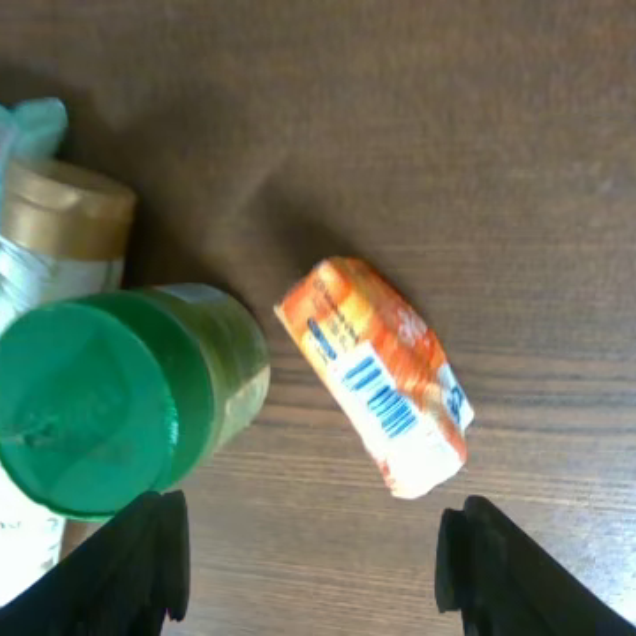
Query: If you covered the half of the photo that does show the green jar, which half would stay visible, left or right?
Result: Right
Query: If the green lid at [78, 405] were pushed directly away from the centre of the photo, which way would it move in the image, left or right?
Result: Left
